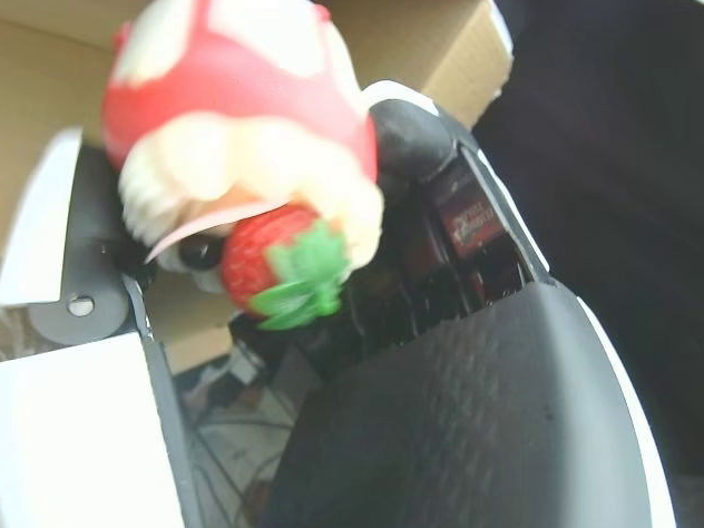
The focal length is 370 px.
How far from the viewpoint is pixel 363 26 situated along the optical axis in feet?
0.681

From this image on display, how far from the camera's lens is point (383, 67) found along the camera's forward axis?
0.204 m

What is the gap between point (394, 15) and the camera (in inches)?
7.69

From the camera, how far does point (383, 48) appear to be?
0.664 ft

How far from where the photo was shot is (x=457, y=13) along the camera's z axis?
17.6 centimetres
